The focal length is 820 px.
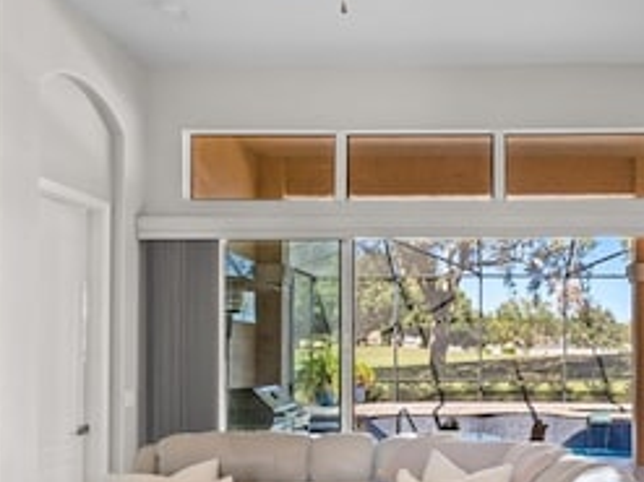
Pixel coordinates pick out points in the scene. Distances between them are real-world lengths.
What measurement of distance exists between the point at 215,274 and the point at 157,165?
0.84 m

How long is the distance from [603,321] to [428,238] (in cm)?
141

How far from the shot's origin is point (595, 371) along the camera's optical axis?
5660mm

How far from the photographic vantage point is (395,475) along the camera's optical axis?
376 cm

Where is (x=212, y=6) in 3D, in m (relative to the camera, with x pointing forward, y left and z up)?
(5.01, 0.56, 1.28)

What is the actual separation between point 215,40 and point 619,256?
3.03 meters

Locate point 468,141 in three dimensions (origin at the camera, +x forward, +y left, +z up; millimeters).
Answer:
(5689, -1024, 671)

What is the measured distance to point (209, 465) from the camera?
3.84 metres

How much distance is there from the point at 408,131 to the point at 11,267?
2610 mm

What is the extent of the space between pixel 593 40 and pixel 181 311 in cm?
326

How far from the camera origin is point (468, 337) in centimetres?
585

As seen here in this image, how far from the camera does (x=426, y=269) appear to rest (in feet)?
19.0

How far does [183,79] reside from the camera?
20.0ft

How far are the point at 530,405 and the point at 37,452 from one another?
3.23m

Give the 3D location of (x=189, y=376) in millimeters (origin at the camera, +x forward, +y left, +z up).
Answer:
(5823, 880, -953)

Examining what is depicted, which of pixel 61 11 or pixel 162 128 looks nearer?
pixel 61 11

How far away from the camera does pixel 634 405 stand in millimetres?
5488

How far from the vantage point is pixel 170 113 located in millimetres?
6088

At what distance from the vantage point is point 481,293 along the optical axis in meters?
5.82
